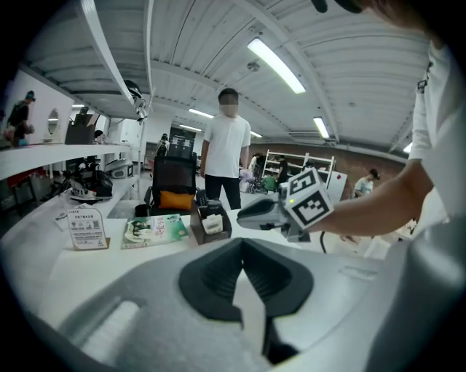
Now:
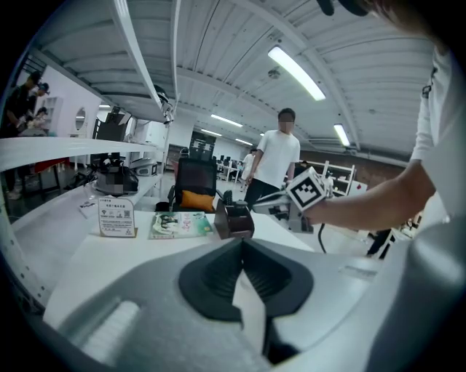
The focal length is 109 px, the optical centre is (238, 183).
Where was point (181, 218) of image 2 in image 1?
[154, 223]
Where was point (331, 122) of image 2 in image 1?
[311, 115]
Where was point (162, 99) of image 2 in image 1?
[135, 95]
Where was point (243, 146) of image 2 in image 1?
hidden
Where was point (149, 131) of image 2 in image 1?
[125, 129]
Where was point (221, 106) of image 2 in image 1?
[200, 100]
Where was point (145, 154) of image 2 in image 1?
[122, 154]
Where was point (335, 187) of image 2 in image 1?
hidden
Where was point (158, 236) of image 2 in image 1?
[130, 245]
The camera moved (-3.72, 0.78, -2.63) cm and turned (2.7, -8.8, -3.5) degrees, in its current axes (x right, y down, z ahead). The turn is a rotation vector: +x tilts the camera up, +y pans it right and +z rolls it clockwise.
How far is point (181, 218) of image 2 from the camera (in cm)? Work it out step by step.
Match in image 1: (154, 223)
Lens distortion: too large to triangulate
Estimated depth ≈ 40.3 cm
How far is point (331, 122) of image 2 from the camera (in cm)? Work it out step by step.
Match in image 1: (311, 115)
Lens distortion: too large to triangulate
Estimated depth ≈ 228.0 cm
